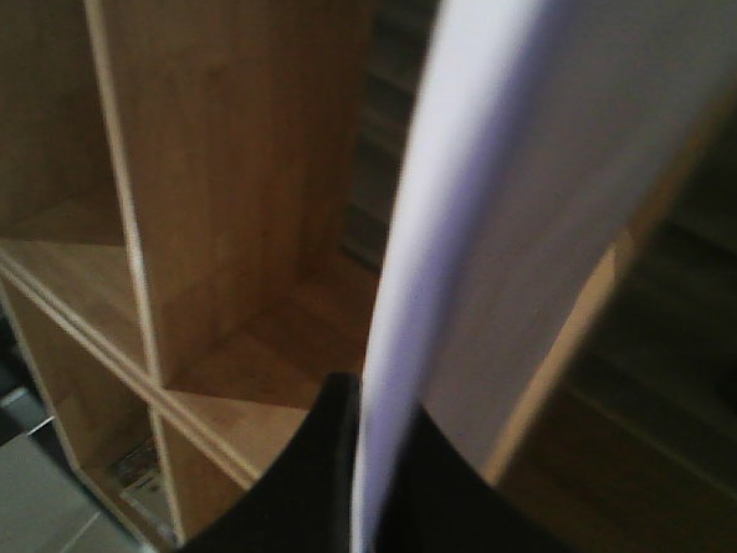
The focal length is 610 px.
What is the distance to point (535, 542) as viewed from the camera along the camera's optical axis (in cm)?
6.7

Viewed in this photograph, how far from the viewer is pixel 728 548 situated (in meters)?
0.595

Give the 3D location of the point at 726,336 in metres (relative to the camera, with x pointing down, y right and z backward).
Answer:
(0.060, 0.362, -0.632)

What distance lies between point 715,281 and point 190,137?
0.515 metres

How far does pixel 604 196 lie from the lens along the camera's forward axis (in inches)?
4.53

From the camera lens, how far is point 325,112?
2.056 feet

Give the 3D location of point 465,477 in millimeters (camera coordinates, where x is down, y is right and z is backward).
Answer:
(26, 13, -81)

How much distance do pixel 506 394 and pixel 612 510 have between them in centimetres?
53.8

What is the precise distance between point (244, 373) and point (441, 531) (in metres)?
0.631

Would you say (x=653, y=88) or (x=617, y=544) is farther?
(x=617, y=544)

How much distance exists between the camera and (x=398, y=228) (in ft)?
0.253

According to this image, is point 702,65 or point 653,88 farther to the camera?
point 702,65

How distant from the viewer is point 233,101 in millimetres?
513

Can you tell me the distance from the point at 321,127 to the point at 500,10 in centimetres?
60.0

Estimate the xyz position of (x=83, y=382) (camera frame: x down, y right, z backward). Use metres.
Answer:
(0.183, -0.493, -1.076)

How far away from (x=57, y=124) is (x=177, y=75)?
0.411 m

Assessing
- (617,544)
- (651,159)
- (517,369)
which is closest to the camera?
(517,369)

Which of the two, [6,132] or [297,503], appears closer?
[297,503]

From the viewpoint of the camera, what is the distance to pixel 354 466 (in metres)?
0.091

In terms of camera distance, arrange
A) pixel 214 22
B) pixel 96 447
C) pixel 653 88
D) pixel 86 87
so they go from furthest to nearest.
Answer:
pixel 96 447, pixel 86 87, pixel 214 22, pixel 653 88

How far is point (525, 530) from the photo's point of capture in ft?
0.229

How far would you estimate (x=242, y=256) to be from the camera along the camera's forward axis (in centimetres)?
64.3
